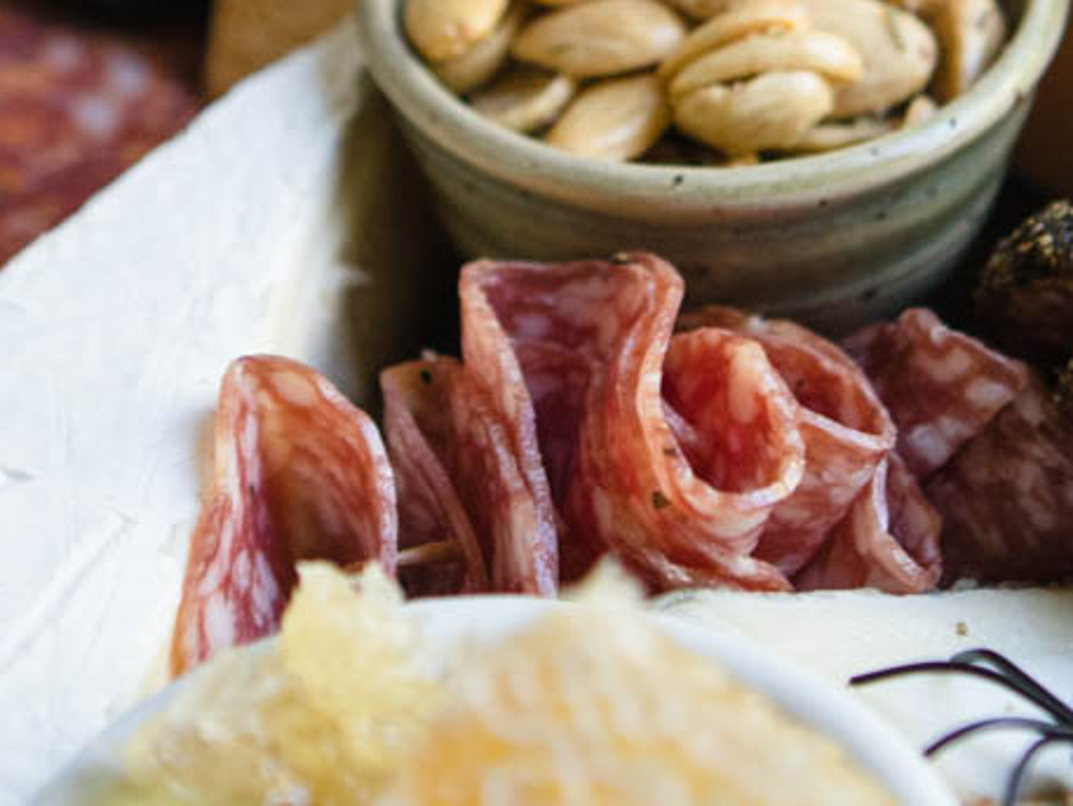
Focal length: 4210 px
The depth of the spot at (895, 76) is 43.6 cm.
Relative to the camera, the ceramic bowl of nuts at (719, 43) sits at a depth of 43.5 cm.
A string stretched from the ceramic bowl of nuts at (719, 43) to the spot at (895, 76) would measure 1.9 cm.
